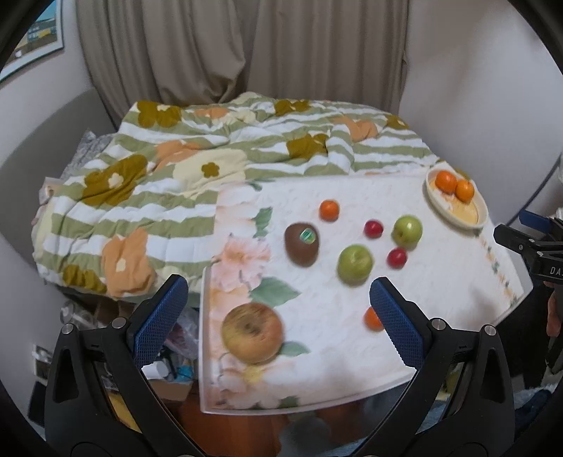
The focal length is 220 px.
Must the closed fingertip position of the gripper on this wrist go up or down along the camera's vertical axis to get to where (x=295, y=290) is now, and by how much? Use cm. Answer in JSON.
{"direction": "down", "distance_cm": 7.2}

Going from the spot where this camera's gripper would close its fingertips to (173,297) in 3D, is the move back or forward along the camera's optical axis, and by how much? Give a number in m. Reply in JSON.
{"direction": "back", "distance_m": 0.042}

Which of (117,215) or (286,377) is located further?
(117,215)

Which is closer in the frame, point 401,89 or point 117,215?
point 117,215

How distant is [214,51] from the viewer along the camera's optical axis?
0.943m

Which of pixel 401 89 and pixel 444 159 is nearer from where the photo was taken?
pixel 444 159

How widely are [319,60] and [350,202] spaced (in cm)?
123.8

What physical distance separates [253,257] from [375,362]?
24.0 centimetres

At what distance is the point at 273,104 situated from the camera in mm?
1137

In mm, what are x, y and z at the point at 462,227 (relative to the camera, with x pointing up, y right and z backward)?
(-27, 396, -348)

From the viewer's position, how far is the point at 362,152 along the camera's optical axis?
88.5cm

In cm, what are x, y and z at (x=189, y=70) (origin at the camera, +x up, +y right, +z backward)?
(86.8, -54.7, -100.5)

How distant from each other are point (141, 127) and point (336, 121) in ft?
3.140

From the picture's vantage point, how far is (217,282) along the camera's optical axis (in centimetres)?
29.7

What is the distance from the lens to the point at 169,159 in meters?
0.765

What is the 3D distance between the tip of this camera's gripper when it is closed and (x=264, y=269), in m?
0.193

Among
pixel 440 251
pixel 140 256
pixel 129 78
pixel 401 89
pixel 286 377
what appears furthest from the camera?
pixel 401 89

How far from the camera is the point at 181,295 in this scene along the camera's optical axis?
0.097 m

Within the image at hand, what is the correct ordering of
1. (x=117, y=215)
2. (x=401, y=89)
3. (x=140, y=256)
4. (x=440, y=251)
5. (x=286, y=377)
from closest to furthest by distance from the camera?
(x=286, y=377)
(x=440, y=251)
(x=140, y=256)
(x=117, y=215)
(x=401, y=89)

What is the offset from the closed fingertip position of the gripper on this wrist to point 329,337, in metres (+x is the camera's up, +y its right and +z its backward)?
(-0.127, 0.065, -0.116)

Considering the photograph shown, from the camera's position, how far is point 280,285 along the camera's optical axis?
0.300 meters

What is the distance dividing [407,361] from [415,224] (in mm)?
310

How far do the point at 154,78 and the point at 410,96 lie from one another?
169.1 centimetres

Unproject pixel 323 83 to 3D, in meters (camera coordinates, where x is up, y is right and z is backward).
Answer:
(0.901, 0.295, -1.265)

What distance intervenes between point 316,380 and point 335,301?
11.6cm

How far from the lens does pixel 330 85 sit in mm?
1299

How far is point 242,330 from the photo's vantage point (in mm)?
204
